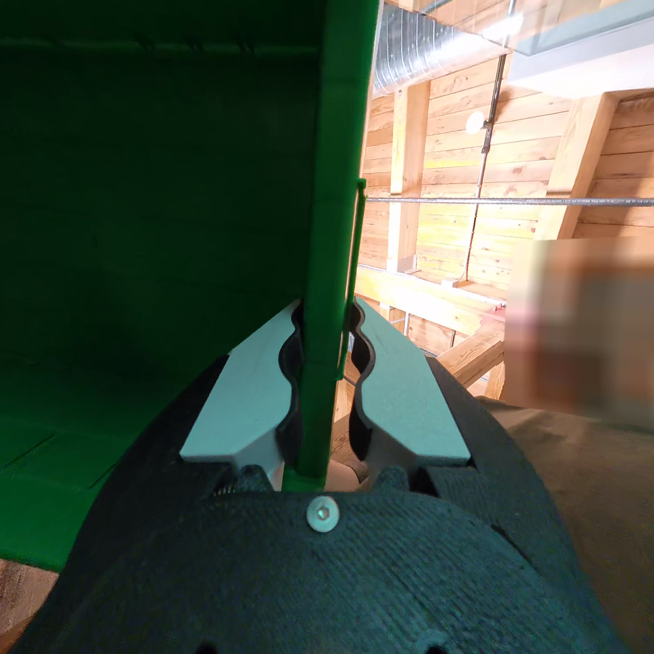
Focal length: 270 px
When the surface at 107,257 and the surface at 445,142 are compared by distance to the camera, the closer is the surface at 107,257.
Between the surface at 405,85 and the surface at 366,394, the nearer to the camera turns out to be the surface at 366,394.
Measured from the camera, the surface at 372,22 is 8.2cm away.
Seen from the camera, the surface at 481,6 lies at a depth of 73.4cm.
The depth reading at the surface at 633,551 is 19.2cm.
